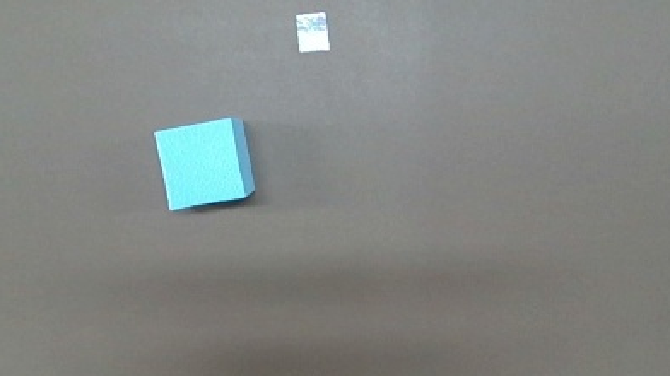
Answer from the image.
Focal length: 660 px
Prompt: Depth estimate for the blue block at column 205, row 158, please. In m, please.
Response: 0.494 m

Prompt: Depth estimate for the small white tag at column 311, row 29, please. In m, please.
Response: 0.526 m

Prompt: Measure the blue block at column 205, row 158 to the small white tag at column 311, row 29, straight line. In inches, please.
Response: 5.3 in

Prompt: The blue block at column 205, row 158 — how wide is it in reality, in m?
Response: 0.065 m

